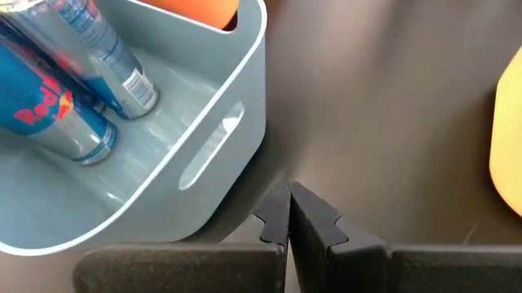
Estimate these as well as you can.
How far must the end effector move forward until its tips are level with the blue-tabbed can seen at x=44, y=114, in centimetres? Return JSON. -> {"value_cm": 10.7}
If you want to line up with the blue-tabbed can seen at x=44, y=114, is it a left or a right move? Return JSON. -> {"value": "left"}
